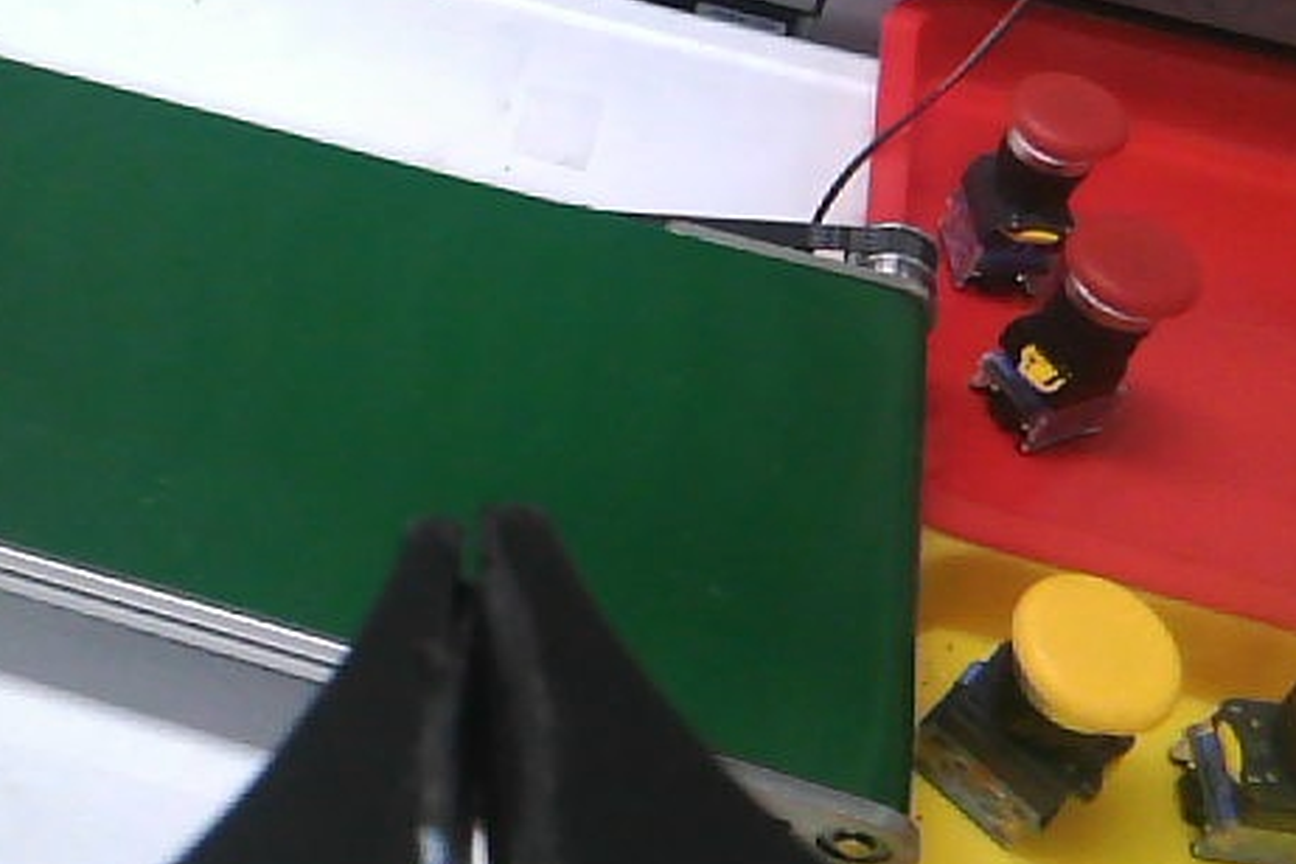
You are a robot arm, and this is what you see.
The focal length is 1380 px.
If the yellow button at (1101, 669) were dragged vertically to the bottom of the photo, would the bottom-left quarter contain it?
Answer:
no
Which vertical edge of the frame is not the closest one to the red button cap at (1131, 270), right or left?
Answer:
left
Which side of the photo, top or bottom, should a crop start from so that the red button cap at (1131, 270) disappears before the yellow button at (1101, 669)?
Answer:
top
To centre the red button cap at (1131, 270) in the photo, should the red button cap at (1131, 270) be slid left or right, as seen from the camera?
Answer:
left
